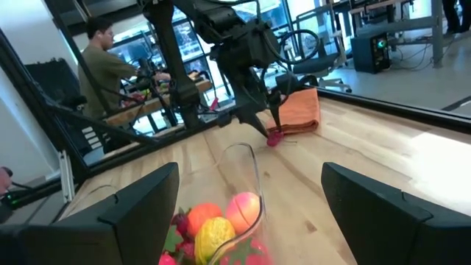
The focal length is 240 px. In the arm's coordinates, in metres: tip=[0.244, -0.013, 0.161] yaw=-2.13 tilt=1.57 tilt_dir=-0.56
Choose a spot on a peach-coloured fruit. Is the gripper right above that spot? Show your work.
Peach-coloured fruit: at (246, 210)
Spot straight below the gripper: below the picture
Error right in the picture ~ -0.040 m
Error up in the picture ~ 0.146 m
Picture right, in the arm's axes = (cos(yaw), sin(yaw)) = (cos(-2.13), sin(-2.13)) = (-0.531, -0.848)
Picture up, in the arm's axes = (-sin(yaw), cos(yaw)) = (0.848, -0.531)
Move = error right * picture right + error up * picture up = -0.040 * (-0.531, -0.848) + 0.146 * (0.848, -0.531) = (0.145, -0.044) m
Target = tip + move = (0.244, -0.013) + (0.145, -0.044) = (0.389, -0.057) m
Distance to move = sqrt(0.145**2 + (-0.044)**2) = 0.152 m
Lined up (within 0.02 m)? 0.152 >= 0.02, so no
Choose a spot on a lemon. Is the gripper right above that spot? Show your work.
Lemon: at (215, 235)
Spot straight below the gripper: below the picture
Error right in the picture ~ -0.078 m
Error up in the picture ~ 0.113 m
Picture right, in the arm's axes = (cos(yaw), sin(yaw)) = (cos(-2.13), sin(-2.13)) = (-0.531, -0.848)
Picture up, in the arm's axes = (-sin(yaw), cos(yaw)) = (0.848, -0.531)
Move = error right * picture right + error up * picture up = -0.078 * (-0.531, -0.848) + 0.113 * (0.848, -0.531) = (0.137, 0.006) m
Target = tip + move = (0.244, -0.013) + (0.137, 0.006) = (0.381, -0.007) m
Distance to move = sqrt(0.137**2 + 0.006**2) = 0.137 m
Lined up (within 0.02 m)? 0.137 >= 0.02, so no
